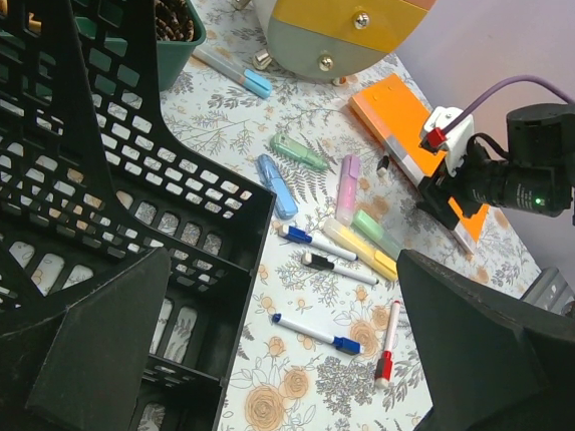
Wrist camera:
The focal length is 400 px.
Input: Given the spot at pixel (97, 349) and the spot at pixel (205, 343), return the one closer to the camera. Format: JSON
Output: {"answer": "spot at pixel (97, 349)"}
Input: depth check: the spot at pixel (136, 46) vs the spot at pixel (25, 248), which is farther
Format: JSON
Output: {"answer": "spot at pixel (25, 248)"}
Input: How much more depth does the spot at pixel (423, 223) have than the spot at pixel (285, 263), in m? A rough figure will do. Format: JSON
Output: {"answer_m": 0.18}
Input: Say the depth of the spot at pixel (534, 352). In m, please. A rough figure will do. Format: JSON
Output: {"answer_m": 0.07}
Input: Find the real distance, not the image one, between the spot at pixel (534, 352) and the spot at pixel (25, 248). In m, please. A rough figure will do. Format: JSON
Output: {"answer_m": 0.35}
